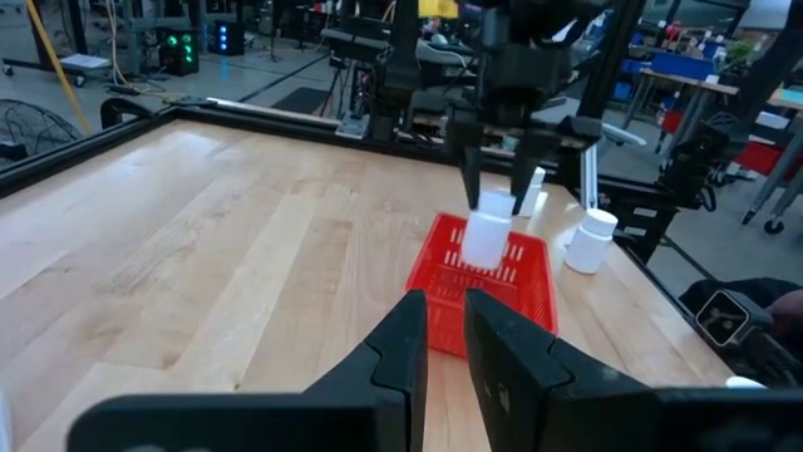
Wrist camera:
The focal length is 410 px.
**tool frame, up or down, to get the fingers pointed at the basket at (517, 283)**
Shift down.

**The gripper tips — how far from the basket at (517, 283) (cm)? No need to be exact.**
Close to 32 cm.

